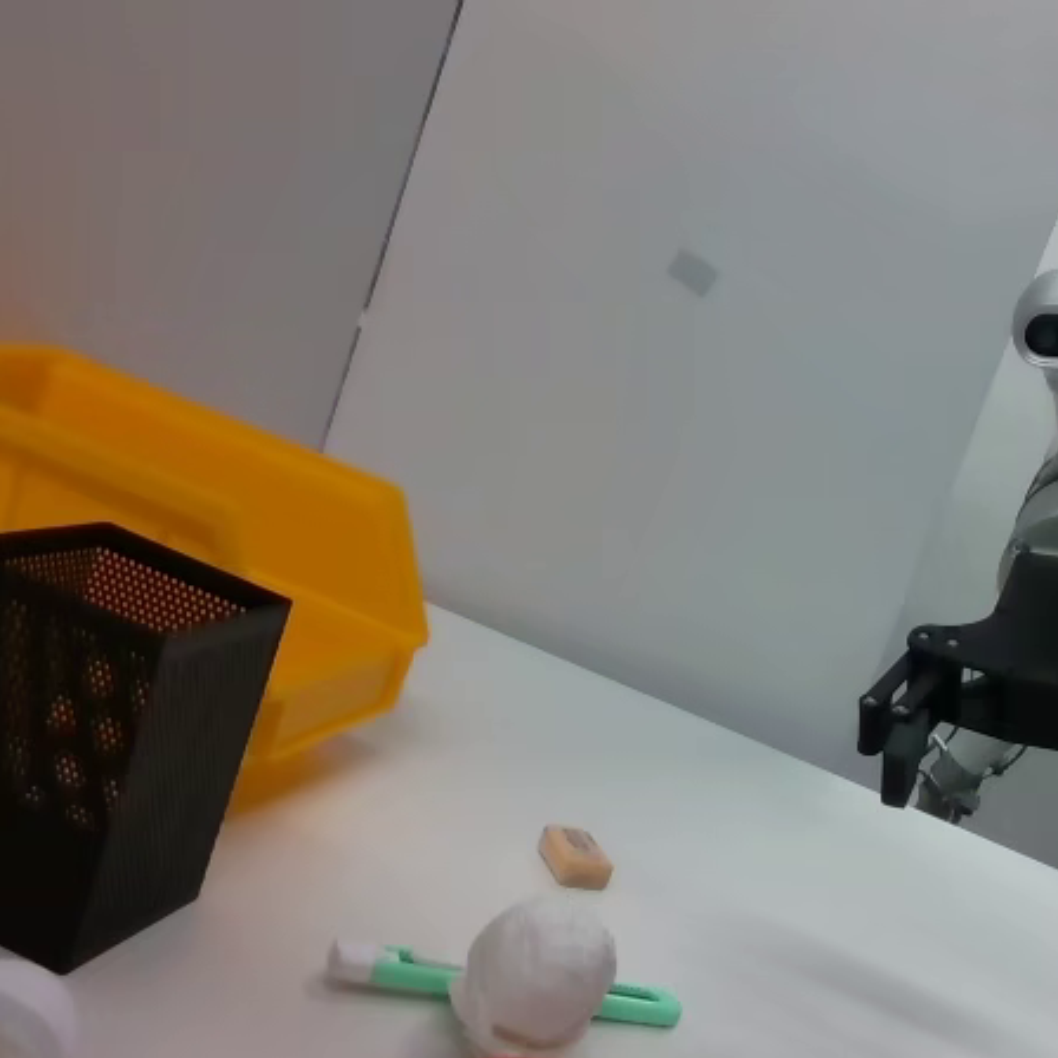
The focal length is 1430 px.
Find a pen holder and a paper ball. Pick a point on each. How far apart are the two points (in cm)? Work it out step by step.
Pen holder: pixel (135, 650), depth ≈ 40.3 cm
Paper ball: pixel (541, 969), depth ≈ 44.3 cm
Offset in the image plane ≈ 14.7 cm
Depth offset = 44.3 - 40.3 = 4.0 cm
Total distance = sqrt(offset in the image plane^2 + depth offset^2) = sqrt(14.7^2 + 4.0^2) = 15.2 cm
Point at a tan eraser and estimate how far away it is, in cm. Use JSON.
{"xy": [577, 860], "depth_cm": 60.0}
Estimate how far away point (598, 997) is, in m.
0.455
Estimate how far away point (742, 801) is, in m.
0.782
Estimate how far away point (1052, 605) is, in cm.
51.0
